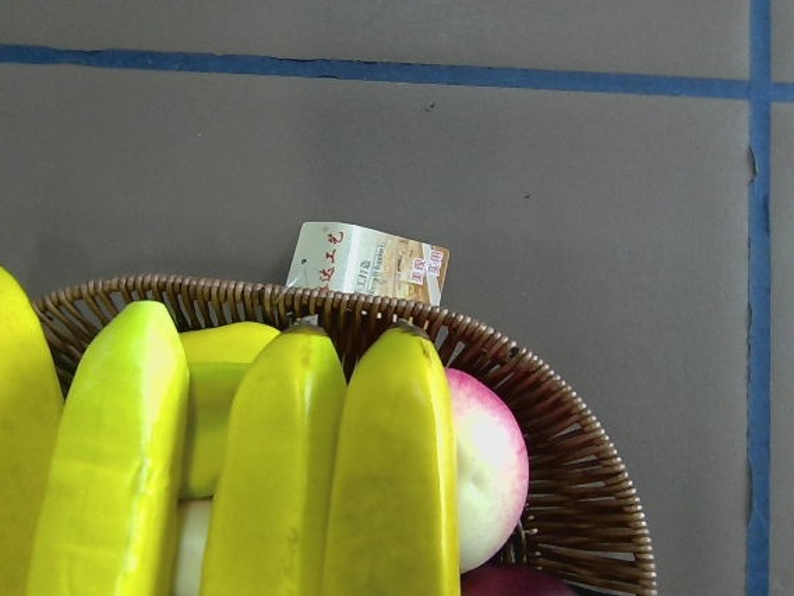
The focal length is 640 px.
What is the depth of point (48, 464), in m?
0.216
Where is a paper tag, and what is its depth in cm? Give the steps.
Position in the image: (338, 257)
Edge pixels: (295, 251), (445, 271)
Apparent span = √((445 - 295)² + (271 - 251)²) = 151 px
True span ≈ 7.2 cm
Depth = focal length × true span / apparent span = 640 × 7.2 / 151 = 30.5 cm
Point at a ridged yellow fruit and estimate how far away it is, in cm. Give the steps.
Position in the image: (391, 579)
Edge pixels: (332, 496), (455, 496)
Apparent span = 455 - 332 = 123 px
True span ≈ 3.6 cm
Depth = focal length × true span / apparent span = 640 × 3.6 / 123 = 18.7 cm
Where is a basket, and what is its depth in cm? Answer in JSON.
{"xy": [583, 531], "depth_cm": 26.4}
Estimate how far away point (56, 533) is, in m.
0.189
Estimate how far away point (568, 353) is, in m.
0.301
